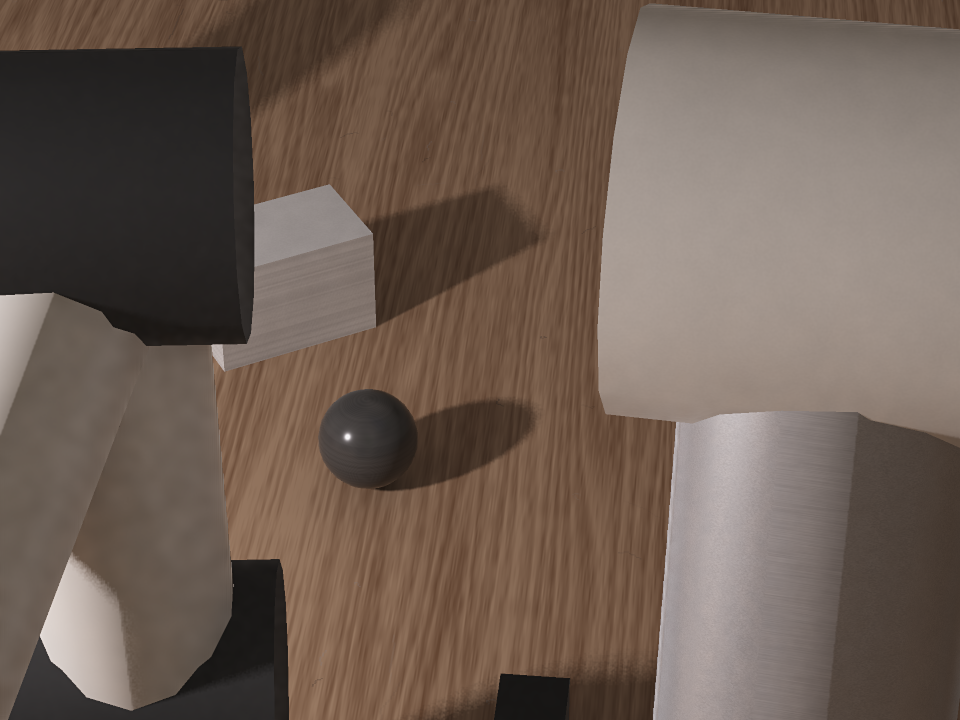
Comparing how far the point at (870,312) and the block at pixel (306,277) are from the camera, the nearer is the point at (870,312).
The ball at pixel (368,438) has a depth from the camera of forty inches.
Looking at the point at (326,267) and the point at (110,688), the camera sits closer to the point at (110,688).
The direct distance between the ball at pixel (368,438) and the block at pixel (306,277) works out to four inches.
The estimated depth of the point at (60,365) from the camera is twenty-six inches.
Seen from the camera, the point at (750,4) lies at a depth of fifty-four inches.
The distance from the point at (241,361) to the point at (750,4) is sixteen inches.
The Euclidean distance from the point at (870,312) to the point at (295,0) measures thirty-two inches.
